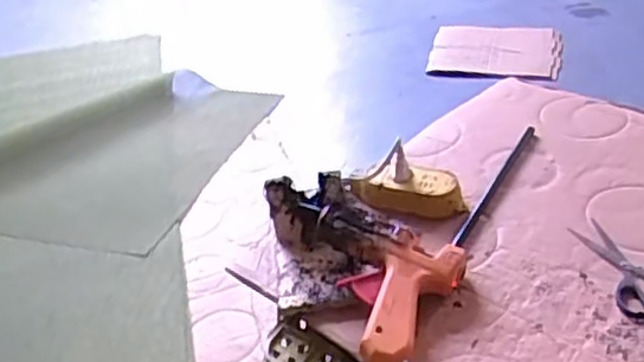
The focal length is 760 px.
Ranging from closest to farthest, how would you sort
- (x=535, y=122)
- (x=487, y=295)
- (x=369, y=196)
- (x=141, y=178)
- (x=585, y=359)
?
(x=585, y=359) < (x=487, y=295) < (x=369, y=196) < (x=535, y=122) < (x=141, y=178)

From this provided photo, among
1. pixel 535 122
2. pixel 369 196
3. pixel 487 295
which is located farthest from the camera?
pixel 535 122

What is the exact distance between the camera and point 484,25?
1.973m

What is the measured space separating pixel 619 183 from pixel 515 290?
0.735 ft

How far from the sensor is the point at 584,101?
1.035 meters

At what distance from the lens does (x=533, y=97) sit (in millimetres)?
1078

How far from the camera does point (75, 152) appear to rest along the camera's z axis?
1.551m

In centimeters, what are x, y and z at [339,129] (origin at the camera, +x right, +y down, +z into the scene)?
(4.1, -11.4, 169.0)

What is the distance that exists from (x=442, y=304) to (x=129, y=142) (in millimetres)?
1022

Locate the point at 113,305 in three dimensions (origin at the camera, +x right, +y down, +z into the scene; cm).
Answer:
(-33.4, 20.3, 127.8)

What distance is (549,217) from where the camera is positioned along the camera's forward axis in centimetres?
84.0

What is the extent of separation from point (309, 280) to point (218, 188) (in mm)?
756

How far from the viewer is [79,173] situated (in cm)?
153.7

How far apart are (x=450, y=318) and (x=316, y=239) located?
0.585 ft

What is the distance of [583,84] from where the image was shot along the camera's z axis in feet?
5.902

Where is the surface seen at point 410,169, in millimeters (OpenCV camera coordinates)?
(103, -13, 875)

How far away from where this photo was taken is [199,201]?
1.474m

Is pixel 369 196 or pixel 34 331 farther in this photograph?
pixel 34 331

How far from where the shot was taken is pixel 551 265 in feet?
2.538

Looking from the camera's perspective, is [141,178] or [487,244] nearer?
[487,244]

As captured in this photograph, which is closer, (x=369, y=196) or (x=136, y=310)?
(x=369, y=196)

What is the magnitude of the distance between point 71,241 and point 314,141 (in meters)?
0.515

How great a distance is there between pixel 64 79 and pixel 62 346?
946mm
